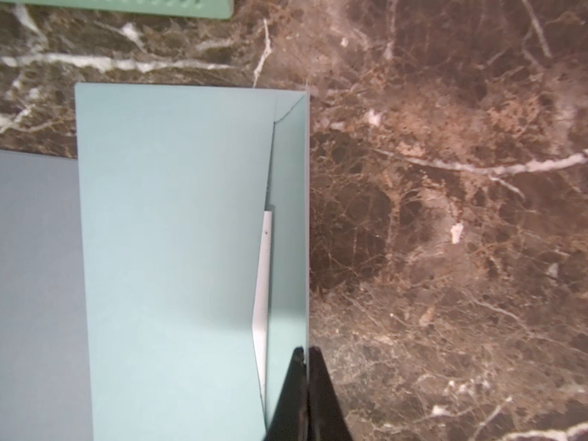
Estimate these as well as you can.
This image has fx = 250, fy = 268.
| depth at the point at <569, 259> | 142 mm |
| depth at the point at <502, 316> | 142 mm |
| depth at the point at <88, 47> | 122 mm |
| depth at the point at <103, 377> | 129 mm |
